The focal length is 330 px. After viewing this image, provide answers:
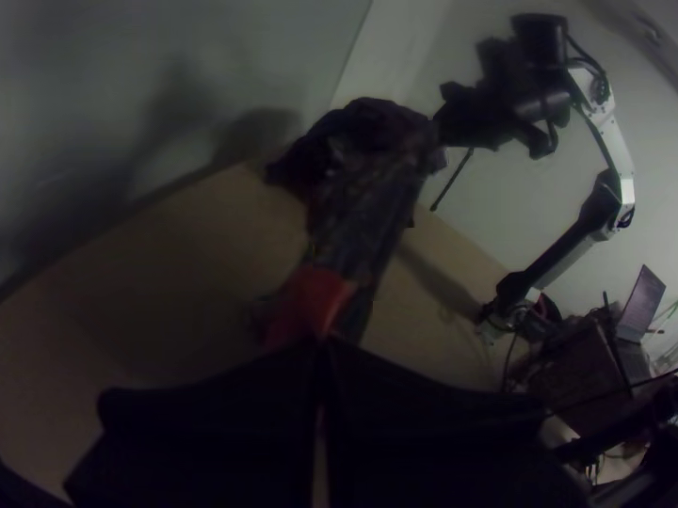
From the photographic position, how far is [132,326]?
386 mm

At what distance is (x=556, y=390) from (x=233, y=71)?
1.305 m

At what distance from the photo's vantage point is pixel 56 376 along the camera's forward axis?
0.286 metres

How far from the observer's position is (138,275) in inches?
17.44

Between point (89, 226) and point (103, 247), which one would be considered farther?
point (89, 226)

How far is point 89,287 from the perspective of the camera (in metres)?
0.391

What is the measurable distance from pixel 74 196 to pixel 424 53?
1.917 metres

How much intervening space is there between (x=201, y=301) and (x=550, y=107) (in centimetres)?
53.3

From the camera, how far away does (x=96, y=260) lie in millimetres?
425

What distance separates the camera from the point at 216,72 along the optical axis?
0.613m

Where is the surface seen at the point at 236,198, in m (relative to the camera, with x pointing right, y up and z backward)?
(-0.210, 0.117, -0.642)

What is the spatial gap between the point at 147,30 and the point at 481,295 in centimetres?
88.5

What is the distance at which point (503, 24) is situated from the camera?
4.426 ft

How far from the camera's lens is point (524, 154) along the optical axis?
1278mm

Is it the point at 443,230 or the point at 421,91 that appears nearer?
the point at 443,230

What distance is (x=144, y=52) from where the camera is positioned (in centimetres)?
41.6

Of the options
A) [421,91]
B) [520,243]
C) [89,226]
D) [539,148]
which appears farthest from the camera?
[421,91]

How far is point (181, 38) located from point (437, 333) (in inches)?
29.67

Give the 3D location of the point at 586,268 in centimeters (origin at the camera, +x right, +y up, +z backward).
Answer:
(148.8, -7.8, -153.5)

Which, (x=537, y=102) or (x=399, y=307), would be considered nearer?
(x=537, y=102)

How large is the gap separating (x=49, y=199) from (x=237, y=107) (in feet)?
1.722

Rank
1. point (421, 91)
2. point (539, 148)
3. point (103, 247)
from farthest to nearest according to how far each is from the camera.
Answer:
point (421, 91) > point (103, 247) > point (539, 148)

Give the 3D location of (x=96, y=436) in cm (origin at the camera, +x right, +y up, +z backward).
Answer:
(-29.4, -22.5, -26.7)
